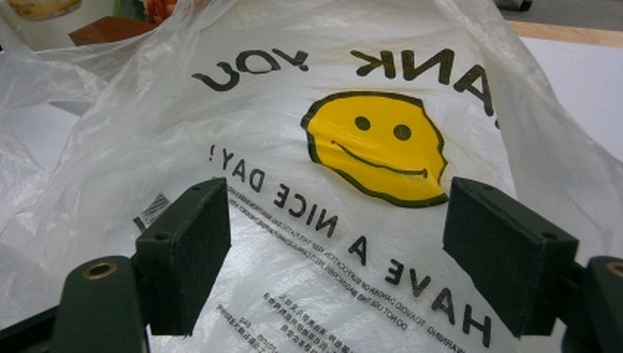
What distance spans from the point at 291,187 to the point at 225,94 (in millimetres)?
76

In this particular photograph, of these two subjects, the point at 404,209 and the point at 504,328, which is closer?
the point at 504,328

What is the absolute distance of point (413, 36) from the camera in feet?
0.494

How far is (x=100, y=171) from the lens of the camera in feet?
0.644

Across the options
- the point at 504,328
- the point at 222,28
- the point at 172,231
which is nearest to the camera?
the point at 172,231

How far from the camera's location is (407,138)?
198 millimetres

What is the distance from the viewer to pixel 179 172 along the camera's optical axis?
0.733 feet

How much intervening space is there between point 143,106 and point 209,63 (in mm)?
49

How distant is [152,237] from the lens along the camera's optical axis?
0.072m

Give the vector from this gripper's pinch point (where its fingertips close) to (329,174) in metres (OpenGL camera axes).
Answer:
(0.005, 0.008, -0.114)

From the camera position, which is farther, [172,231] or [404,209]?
[404,209]

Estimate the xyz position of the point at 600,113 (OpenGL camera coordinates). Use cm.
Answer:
(22.7, 4.9, -24.9)

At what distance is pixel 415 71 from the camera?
0.167 metres

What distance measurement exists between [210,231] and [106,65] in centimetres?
15.8

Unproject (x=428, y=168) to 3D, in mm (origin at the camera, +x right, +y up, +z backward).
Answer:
(73, 5, -198)

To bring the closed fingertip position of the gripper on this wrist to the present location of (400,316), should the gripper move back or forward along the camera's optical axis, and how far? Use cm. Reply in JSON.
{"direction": "forward", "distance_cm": 4.5}

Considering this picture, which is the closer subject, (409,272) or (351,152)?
(409,272)

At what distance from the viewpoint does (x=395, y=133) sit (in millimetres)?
199

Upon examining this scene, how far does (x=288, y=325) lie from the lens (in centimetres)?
15.9

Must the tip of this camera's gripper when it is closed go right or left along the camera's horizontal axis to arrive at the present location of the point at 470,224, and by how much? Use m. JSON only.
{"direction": "right", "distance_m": 0.038}

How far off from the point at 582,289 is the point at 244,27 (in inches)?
6.78

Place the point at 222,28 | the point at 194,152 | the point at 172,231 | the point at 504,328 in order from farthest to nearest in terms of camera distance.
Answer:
the point at 194,152
the point at 222,28
the point at 504,328
the point at 172,231

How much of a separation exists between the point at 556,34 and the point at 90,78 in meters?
0.468

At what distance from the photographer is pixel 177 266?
0.072 m

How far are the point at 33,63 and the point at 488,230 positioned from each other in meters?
0.245

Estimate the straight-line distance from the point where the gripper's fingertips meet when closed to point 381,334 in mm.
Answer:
84

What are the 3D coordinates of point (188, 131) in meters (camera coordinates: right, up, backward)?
(-0.084, 0.031, -0.220)
